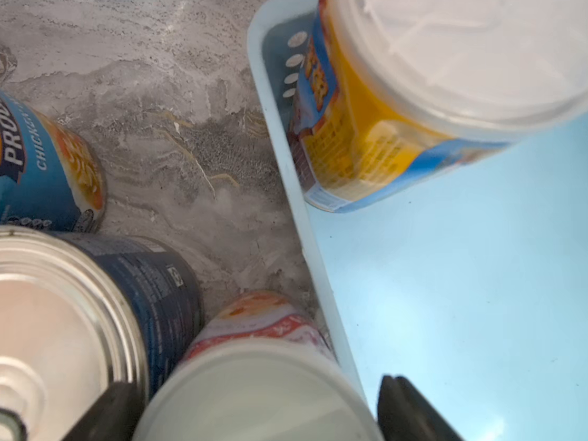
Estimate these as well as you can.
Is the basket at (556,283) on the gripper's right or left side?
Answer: right
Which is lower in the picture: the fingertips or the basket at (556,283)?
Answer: the fingertips
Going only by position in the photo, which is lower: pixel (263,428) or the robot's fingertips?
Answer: pixel (263,428)
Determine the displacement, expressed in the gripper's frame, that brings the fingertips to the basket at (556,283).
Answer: right by 17.2 cm, down by 4.8 cm and forward by 9.6 cm
